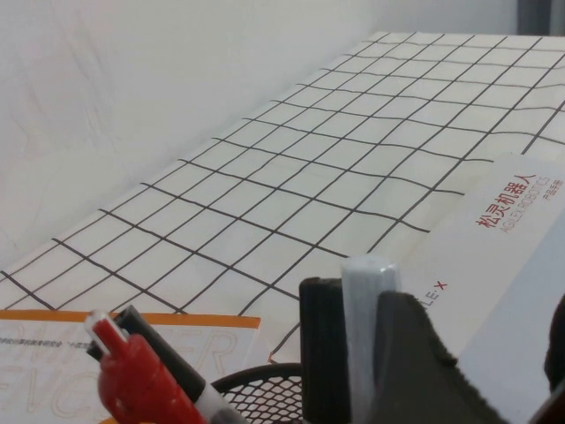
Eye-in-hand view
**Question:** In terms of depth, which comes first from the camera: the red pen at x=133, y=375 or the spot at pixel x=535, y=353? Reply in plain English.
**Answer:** The red pen at x=133, y=375 is nearer the lens.

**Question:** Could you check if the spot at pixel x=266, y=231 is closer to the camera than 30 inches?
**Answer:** Yes.

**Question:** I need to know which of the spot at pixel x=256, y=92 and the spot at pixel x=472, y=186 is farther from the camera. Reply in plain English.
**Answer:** Farther: the spot at pixel x=256, y=92

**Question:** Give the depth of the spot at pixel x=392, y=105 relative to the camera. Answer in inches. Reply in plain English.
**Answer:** 20.5 inches.

